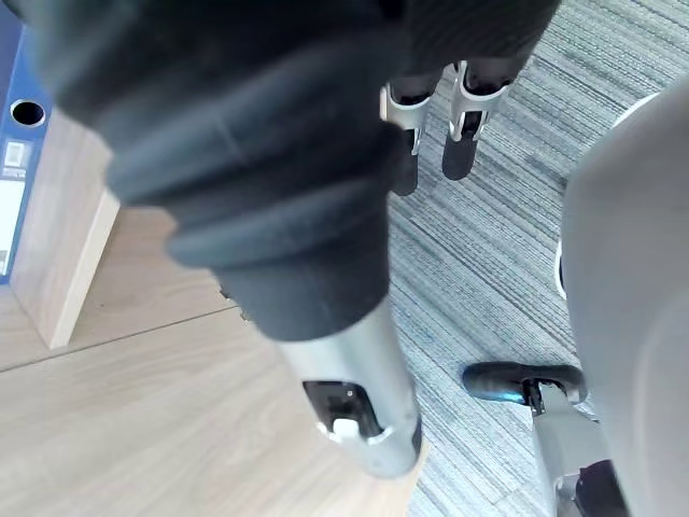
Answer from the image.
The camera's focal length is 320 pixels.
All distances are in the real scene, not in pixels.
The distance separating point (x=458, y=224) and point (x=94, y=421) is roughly 58 centimetres.
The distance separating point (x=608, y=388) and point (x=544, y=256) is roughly 45 centimetres.
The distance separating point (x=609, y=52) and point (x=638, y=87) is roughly 7 centimetres.
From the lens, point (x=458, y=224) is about 58 centimetres away.
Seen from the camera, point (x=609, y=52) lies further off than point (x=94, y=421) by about 12 centimetres.
